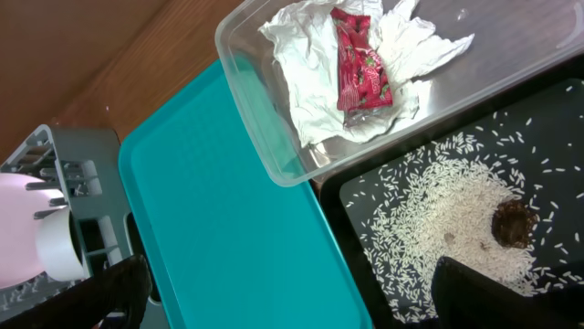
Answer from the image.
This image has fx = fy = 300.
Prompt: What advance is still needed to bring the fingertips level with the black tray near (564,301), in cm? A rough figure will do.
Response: About 11 cm.

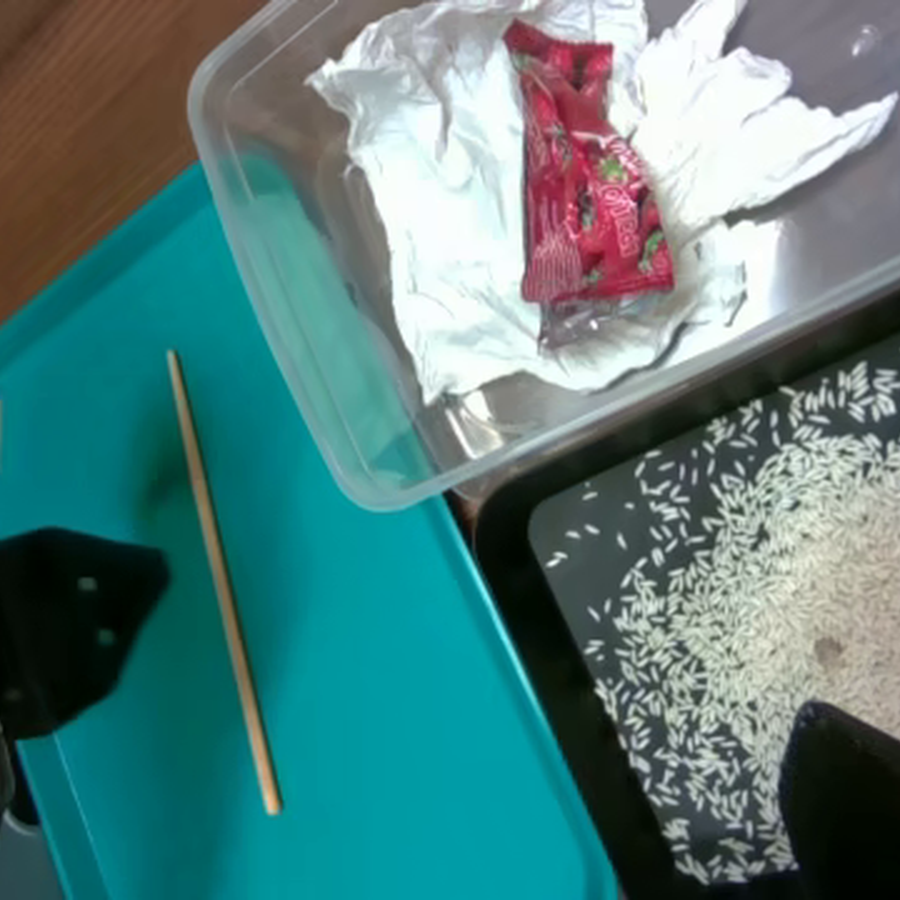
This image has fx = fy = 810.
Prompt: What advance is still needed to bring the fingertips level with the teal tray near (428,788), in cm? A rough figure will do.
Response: About 20 cm.

